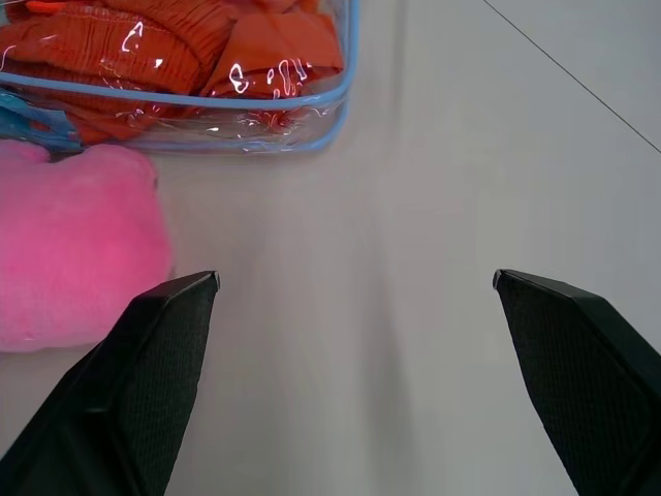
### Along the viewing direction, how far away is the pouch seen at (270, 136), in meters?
0.200 metres.

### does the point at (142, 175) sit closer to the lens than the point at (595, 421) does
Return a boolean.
False

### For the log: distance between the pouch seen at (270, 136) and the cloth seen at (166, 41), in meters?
0.061 metres.

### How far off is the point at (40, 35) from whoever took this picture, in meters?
0.170 metres.

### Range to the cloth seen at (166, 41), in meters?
0.181 metres.

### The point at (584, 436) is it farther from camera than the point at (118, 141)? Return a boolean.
False

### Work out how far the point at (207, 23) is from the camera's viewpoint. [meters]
0.189 metres.

